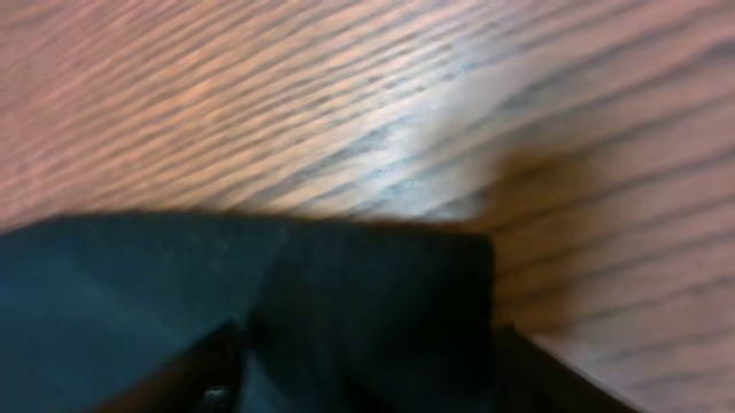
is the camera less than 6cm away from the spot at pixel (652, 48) nope
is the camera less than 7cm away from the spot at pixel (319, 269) nope
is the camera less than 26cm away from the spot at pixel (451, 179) yep
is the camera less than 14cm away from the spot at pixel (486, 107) yep
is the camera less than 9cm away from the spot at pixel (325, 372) nope
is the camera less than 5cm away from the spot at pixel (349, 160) nope
